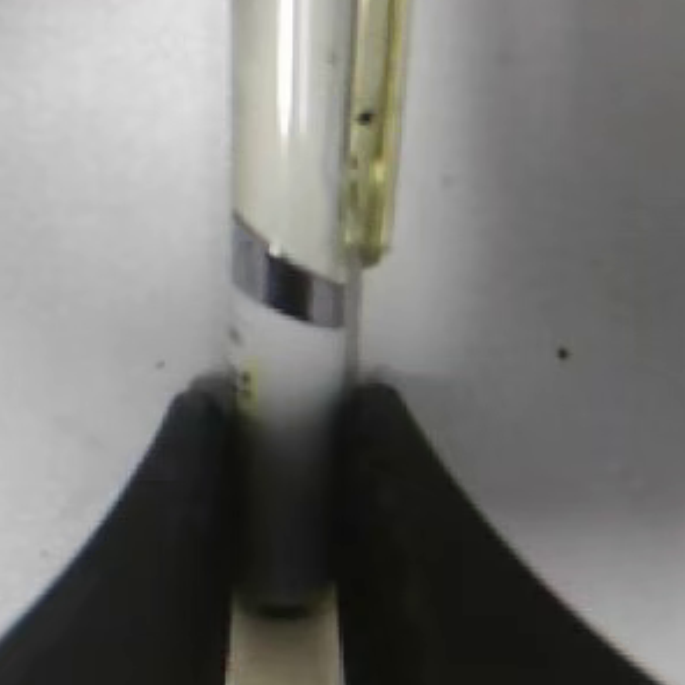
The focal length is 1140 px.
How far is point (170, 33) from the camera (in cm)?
10.9
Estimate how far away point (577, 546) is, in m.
0.128
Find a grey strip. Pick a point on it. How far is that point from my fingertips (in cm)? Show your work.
Where the fingertips would meet: pixel (288, 477), depth ~ 12.1 cm
Grey strip: pixel (265, 279), depth ~ 10.8 cm
Forward = object depth - fingertip depth = 10.8 - 12.1 = -1.3 cm
Right of the fingertips ~ -0.2 cm
Down from the fingertips ~ -2.1 cm
Distance = sqrt(forward**2 + right**2 + down**2) = sqrt((-1.3)**2 + (-0.2)**2 + (-2.1)**2) = 2.5 cm
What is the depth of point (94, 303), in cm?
11.8
